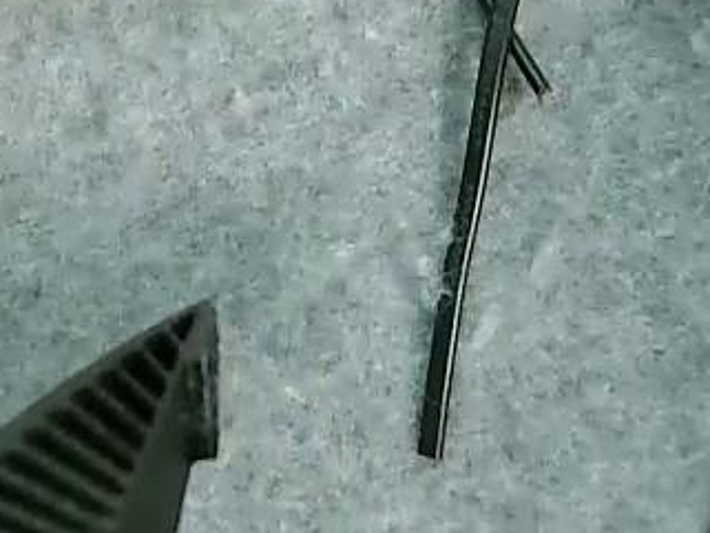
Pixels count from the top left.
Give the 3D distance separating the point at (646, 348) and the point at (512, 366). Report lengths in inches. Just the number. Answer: 1.0
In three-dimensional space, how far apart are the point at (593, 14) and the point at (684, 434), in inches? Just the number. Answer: 3.4
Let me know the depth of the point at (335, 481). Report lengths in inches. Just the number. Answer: 8.2
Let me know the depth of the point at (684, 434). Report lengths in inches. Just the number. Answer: 8.0
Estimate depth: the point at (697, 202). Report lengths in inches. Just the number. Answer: 8.1
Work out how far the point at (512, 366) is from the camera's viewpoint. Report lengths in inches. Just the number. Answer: 8.2
